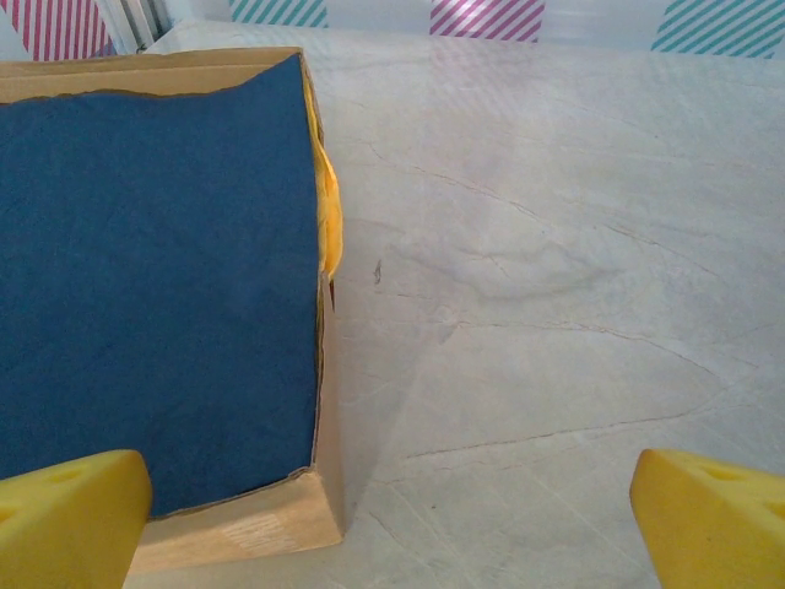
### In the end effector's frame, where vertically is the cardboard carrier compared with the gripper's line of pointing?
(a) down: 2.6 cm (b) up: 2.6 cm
a

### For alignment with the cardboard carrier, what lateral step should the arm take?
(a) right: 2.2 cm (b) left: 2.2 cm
b

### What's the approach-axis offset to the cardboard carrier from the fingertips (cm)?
1.3 cm

